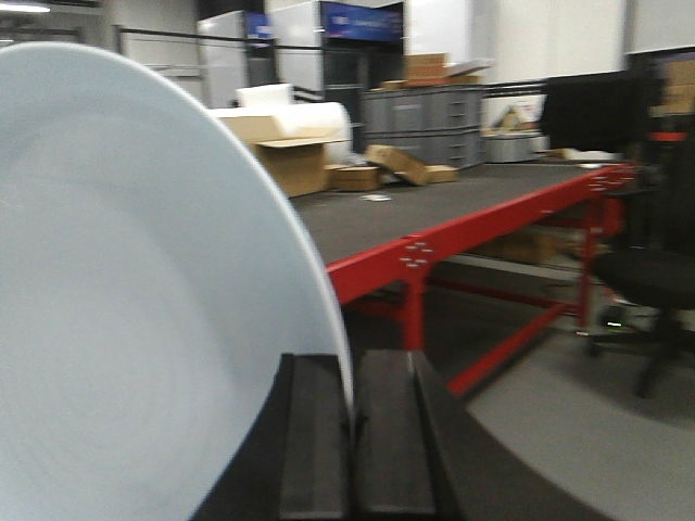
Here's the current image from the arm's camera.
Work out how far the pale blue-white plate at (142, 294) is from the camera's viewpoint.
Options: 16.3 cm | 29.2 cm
16.3 cm

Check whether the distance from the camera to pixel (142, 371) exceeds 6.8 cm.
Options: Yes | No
Yes

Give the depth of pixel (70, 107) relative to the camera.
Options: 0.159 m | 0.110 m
0.159 m

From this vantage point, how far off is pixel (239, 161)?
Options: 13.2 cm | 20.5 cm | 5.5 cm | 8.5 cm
13.2 cm

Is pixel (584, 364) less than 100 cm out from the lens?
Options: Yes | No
No

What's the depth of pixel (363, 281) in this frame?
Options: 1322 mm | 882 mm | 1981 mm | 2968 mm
1322 mm

